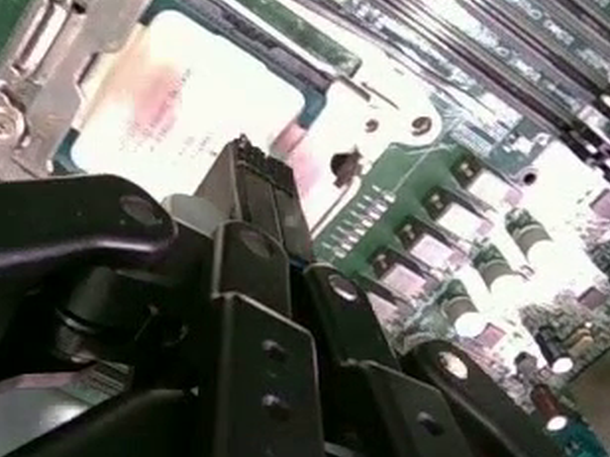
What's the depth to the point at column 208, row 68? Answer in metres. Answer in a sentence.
Relative to the camera, the point at column 208, row 68 sits at a depth of 0.166 m.
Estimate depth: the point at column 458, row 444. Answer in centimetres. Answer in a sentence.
In camera coordinates, the point at column 458, row 444 has a depth of 9.5 cm.
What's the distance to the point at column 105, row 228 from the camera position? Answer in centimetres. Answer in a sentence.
Seen from the camera, the point at column 105, row 228 lies at a depth of 10.4 cm.
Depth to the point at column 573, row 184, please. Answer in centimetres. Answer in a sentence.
Relative to the camera, the point at column 573, row 184 sits at a depth of 20.4 cm.
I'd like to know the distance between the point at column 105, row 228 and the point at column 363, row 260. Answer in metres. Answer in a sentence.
The estimated distance from the point at column 363, row 260 to the point at column 105, row 228 is 0.111 m.
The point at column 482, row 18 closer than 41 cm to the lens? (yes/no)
yes
